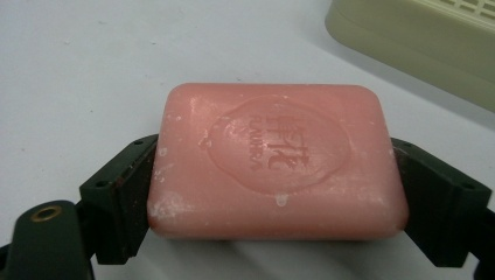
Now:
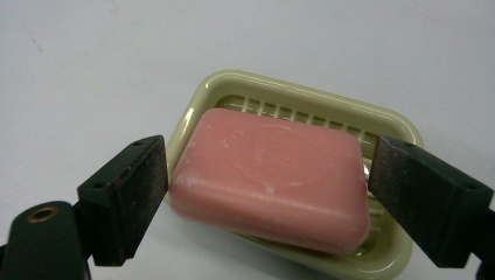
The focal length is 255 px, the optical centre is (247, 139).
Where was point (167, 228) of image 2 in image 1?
[317, 47]
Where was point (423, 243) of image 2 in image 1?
on the gripper
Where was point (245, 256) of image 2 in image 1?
[404, 84]
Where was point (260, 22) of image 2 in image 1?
out of view
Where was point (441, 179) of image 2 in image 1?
on the gripper
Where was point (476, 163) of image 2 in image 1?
out of view
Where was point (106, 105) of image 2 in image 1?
out of view
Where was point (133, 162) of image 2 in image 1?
on the gripper
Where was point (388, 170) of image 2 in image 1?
on the gripper
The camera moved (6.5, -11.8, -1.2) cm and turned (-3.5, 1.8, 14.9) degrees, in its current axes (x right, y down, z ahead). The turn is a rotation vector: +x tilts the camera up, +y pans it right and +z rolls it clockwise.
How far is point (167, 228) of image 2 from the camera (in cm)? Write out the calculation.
Match in image 1: (317, 47)
Lens distortion: small
Corrected for the turn = (317, 47) rotated by (3.5, -1.8, -14.9) degrees = (282, 15)
Disparity in y = 15 - 228 = -213 px
Pixels from centre = 15 - 139 = -124 px
Depth = (focal length * move down - pixels from centre * move ahead) / disparity = (255 * (-11.8) - (-124) * (-1.2)) / (-213) = (-3009 - 148.8) / (-213) = -3157.8 / (-213) = 14.8 cm
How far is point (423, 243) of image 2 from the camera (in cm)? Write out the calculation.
Match in image 1: it moves with the camera, so can't triangulate
Depth ≈ 7.2 cm
